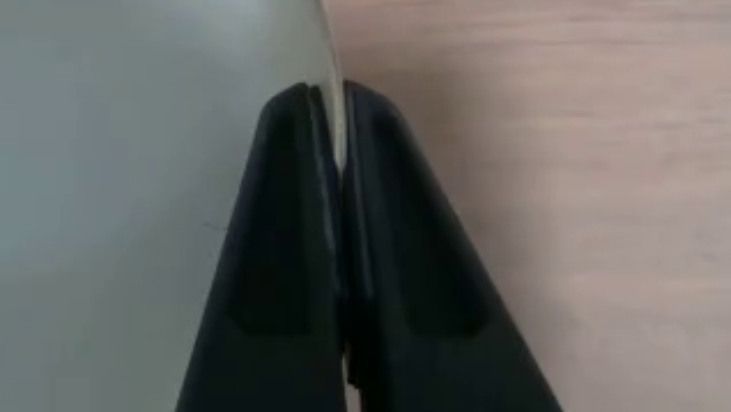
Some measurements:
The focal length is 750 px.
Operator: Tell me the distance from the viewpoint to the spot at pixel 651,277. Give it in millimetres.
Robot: 157
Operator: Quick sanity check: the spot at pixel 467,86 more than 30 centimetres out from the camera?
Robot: no
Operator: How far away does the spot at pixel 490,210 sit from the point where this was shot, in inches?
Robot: 6.2
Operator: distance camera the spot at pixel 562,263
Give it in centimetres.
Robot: 15.7
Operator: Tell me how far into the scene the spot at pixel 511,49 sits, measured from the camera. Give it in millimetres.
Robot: 163
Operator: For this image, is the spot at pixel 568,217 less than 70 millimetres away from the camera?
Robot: no
